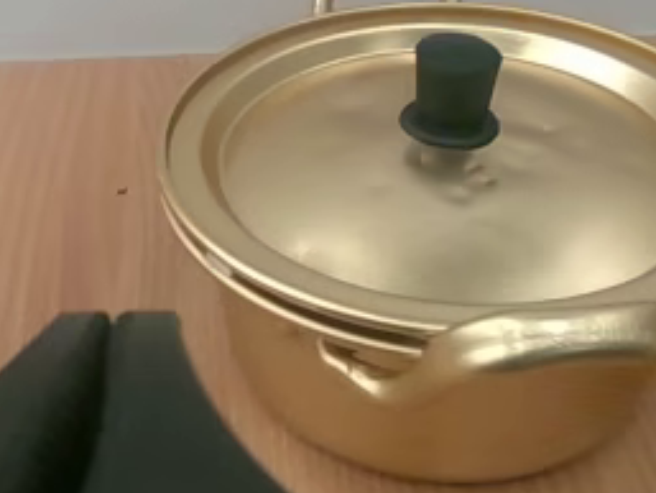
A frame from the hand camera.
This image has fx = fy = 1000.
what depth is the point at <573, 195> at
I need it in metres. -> about 0.27 m
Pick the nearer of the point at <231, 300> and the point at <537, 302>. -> the point at <537, 302>
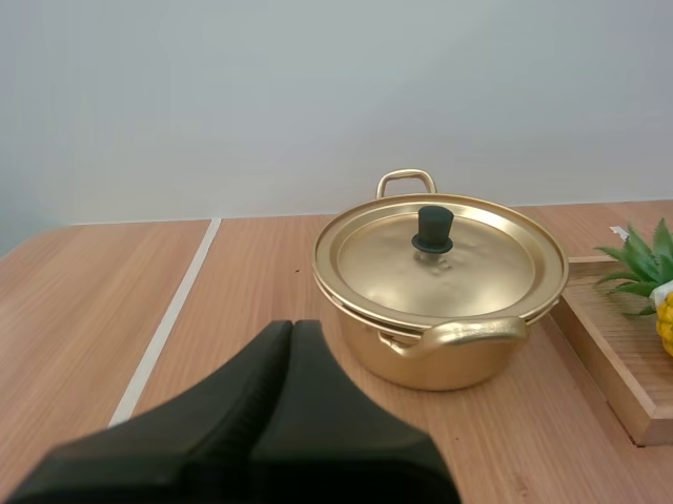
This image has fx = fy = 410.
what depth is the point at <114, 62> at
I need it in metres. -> about 0.41 m
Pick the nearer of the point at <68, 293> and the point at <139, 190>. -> the point at <68, 293>
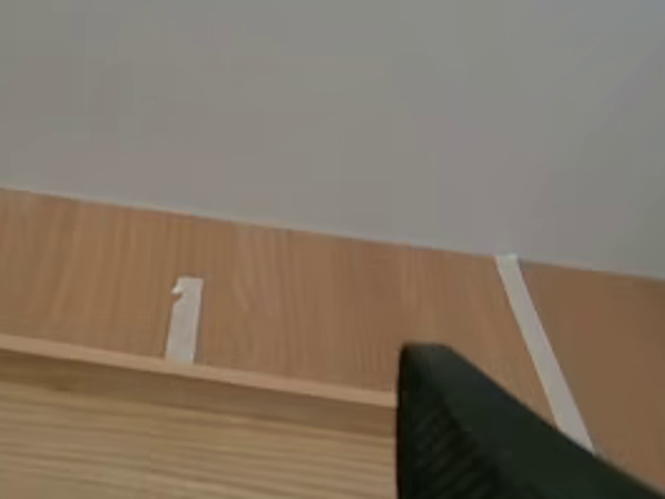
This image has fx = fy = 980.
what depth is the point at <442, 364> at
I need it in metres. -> about 0.11 m
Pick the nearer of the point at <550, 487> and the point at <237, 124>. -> the point at <550, 487>
